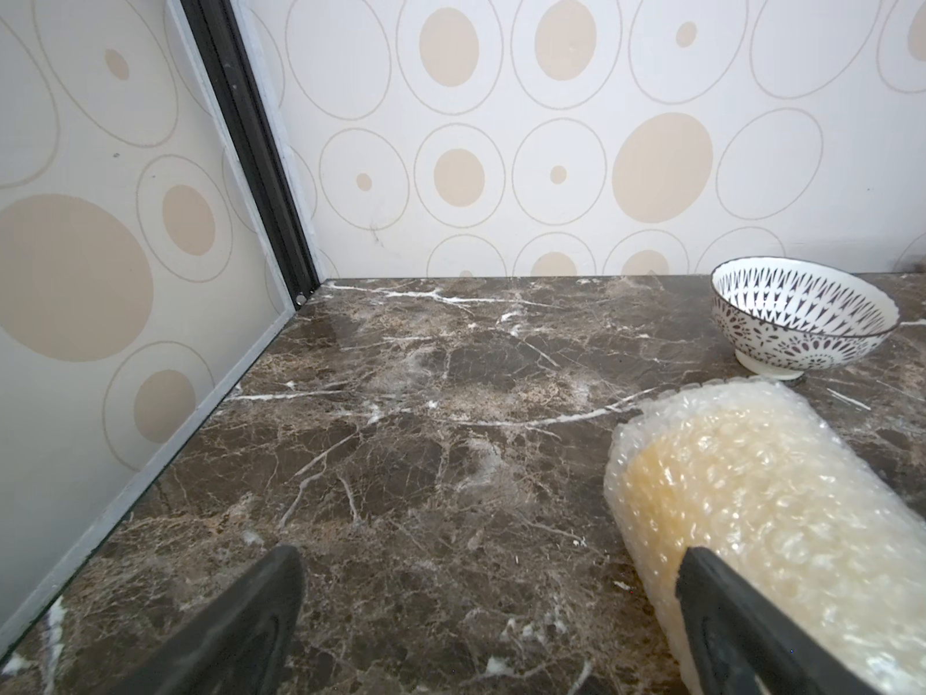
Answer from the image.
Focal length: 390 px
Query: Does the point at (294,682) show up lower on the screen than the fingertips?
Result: yes
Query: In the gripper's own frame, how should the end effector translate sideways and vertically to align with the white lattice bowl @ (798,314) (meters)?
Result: right 0.256 m, down 0.035 m
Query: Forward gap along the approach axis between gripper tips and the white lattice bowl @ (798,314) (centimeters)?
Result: about 23.6 cm
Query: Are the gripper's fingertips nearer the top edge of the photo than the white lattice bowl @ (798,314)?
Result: no
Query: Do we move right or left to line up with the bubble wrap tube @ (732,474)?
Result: right
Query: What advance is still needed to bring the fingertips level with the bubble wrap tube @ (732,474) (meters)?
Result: about 0.039 m
